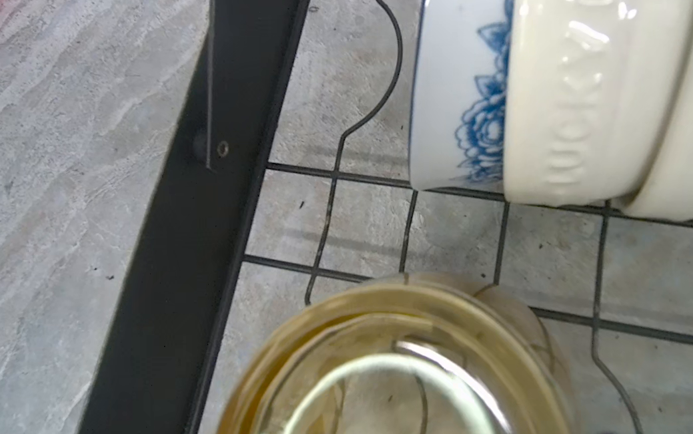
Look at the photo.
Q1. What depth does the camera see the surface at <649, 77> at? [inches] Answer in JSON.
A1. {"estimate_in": 3.2}

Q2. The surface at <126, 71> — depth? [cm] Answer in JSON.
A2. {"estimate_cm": 27.0}

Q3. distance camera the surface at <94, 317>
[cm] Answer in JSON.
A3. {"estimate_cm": 24.1}

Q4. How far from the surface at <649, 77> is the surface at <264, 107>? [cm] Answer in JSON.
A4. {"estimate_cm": 14.1}

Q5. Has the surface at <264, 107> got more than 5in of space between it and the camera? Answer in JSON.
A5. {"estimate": true}

